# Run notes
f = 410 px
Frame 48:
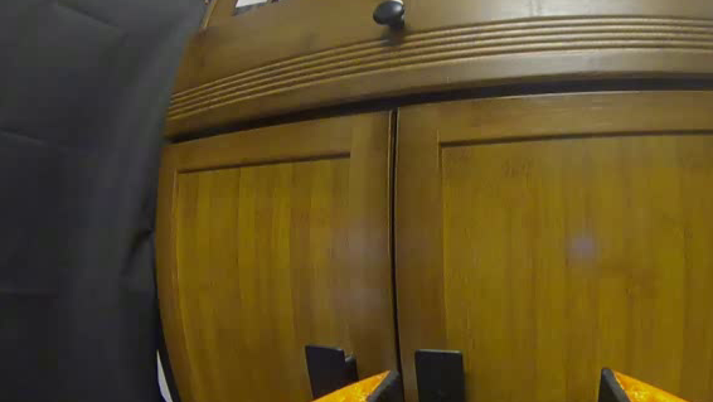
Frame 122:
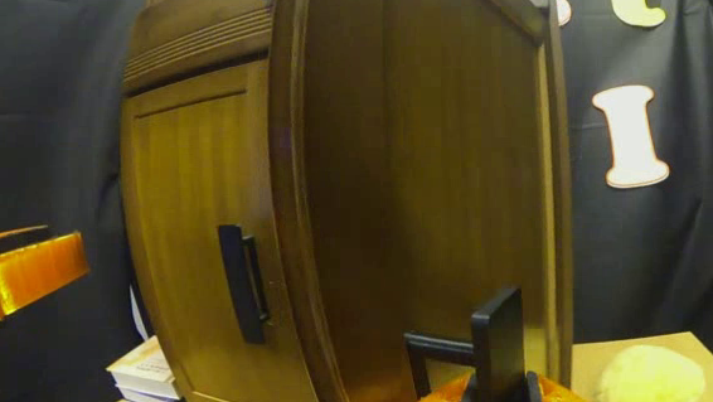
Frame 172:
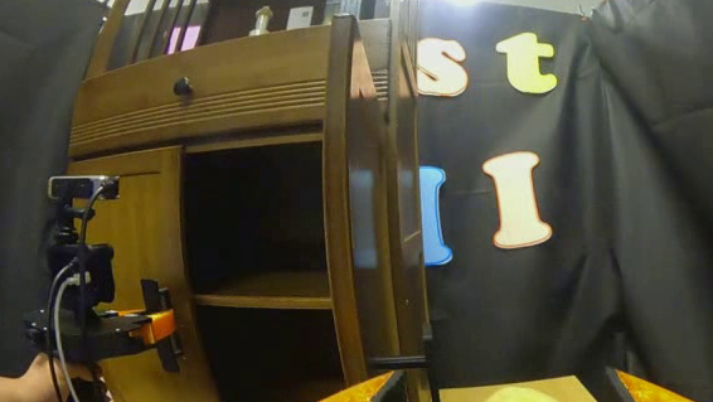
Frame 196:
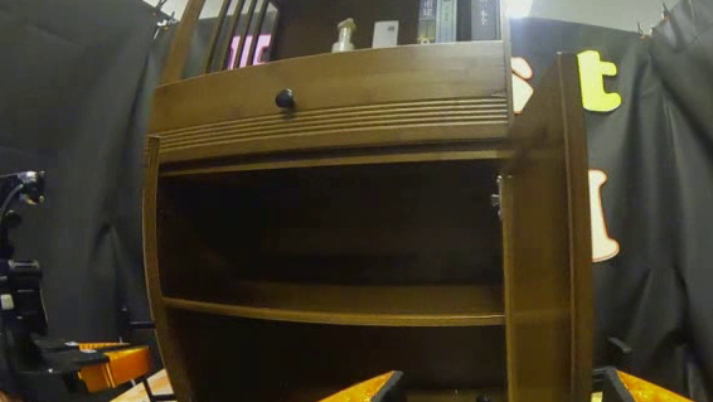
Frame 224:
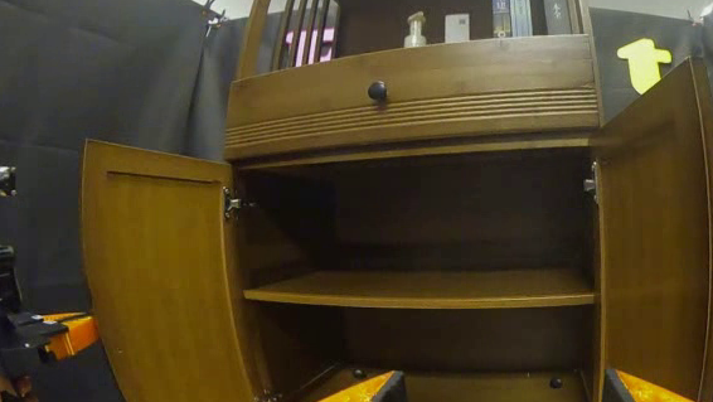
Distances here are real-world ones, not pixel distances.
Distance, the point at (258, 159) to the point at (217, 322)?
about 28.3 cm

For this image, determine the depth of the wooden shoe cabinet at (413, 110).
about 51.0 cm

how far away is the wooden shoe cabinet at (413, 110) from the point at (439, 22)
about 47.5 cm

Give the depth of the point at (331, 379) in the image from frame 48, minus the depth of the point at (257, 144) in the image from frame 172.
-24.0 cm

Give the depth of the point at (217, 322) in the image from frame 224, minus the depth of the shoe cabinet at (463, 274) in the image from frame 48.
33.1 cm

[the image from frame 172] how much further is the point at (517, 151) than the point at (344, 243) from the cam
about 102.0 cm

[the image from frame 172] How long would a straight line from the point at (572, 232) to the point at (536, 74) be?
about 64.2 cm

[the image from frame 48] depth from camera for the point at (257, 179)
about 33.7 cm

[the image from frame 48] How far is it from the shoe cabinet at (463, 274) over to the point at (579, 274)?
about 7.5 cm

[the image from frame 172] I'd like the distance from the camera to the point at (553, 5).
about 135.2 cm

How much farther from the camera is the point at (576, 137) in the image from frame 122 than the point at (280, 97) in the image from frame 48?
65.3 cm

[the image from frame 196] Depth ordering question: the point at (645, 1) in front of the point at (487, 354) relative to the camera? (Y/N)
N

